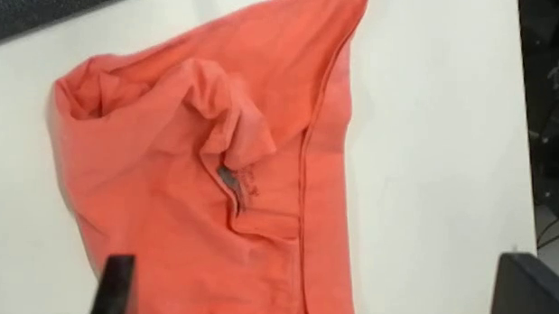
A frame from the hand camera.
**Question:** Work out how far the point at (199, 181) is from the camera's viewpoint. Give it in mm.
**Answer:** around 650 mm

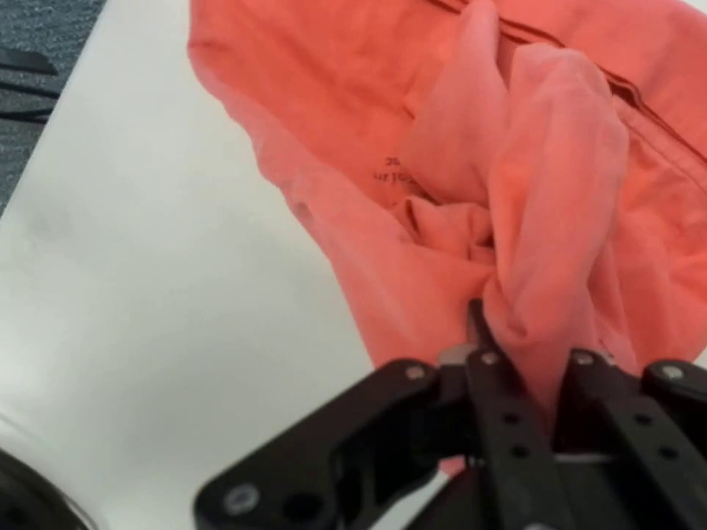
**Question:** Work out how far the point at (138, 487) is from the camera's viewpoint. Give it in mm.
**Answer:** around 417 mm

